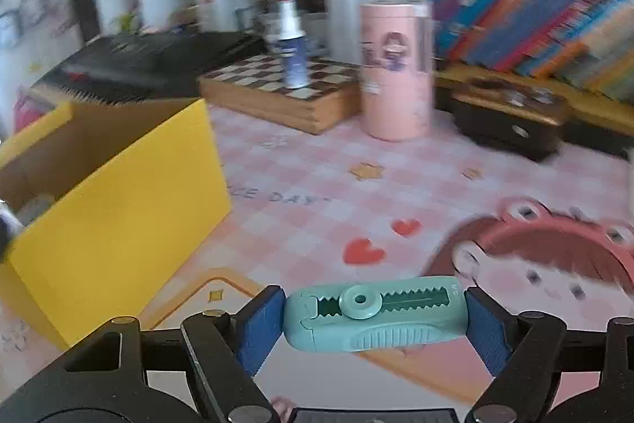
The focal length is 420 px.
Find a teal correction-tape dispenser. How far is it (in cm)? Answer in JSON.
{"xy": [373, 319], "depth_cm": 12.2}
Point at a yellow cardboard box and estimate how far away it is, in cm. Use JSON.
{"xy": [108, 227], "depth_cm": 25.0}
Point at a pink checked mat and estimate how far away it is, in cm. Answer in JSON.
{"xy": [303, 193], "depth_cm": 40.7}
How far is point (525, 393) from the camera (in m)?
0.061
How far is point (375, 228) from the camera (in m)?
0.358
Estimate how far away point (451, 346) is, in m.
0.253
